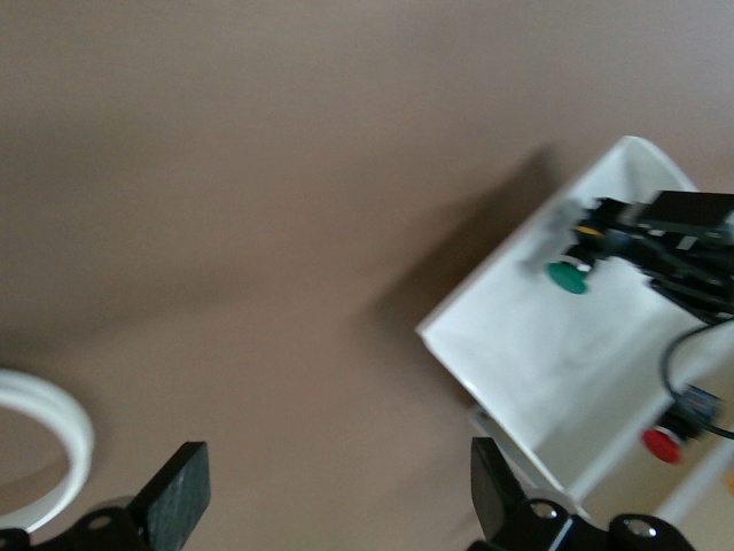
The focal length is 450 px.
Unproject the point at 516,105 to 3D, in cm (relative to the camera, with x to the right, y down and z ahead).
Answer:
(13.6, -16.3, 41.1)

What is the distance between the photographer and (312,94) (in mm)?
336

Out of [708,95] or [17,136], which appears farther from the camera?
[708,95]

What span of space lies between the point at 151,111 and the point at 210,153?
0.045m

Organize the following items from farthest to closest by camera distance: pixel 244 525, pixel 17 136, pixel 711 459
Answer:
1. pixel 244 525
2. pixel 711 459
3. pixel 17 136

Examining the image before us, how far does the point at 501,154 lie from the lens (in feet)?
1.401

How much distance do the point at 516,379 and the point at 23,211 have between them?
0.458 m

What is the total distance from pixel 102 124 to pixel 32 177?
5.6 centimetres

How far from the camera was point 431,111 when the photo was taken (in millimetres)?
381

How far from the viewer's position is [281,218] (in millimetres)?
366

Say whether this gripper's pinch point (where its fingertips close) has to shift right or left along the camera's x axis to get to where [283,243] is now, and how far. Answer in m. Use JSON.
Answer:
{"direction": "left", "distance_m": 0.063}

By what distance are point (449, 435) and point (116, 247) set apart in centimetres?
44.0

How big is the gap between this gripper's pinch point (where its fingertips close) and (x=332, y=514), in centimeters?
44.2

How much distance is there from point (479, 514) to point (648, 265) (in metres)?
0.290

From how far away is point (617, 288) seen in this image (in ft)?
1.618

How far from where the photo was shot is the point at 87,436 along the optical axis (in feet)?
1.184

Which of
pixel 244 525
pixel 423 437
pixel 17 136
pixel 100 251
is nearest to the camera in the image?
pixel 17 136

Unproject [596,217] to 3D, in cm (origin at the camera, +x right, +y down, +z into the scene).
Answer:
(19.2, -5.3, 37.5)

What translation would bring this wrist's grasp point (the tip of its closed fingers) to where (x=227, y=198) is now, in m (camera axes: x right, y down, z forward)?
(-0.100, -0.126, 0.178)

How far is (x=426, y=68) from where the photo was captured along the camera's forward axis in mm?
363

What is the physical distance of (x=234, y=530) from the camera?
1.606 feet

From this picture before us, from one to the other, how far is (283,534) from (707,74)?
0.716m

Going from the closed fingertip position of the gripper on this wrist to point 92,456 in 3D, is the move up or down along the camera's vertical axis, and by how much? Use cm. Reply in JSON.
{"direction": "down", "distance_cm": 9.1}

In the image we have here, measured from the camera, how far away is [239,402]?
16.64 inches

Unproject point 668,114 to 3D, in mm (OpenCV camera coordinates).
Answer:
(334, -187, 495)

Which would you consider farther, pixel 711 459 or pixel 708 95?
pixel 708 95

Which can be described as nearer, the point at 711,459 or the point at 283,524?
the point at 711,459
